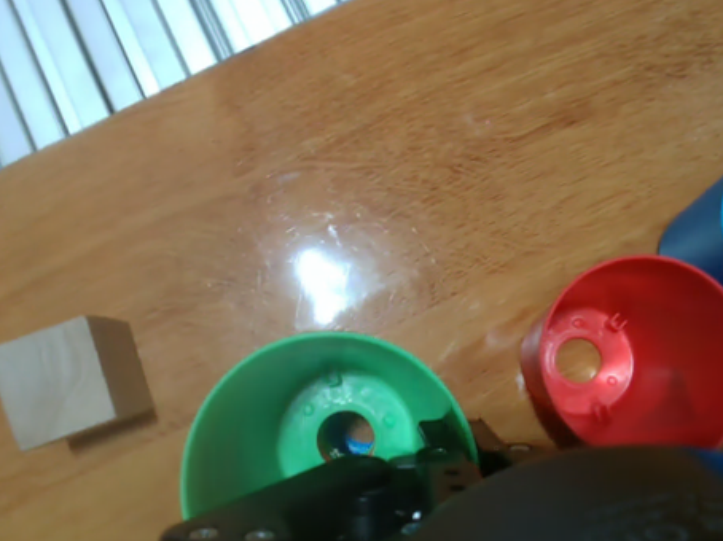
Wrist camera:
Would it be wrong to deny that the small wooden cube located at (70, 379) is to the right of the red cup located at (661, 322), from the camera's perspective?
no

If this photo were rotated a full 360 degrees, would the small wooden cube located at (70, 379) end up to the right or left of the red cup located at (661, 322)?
left

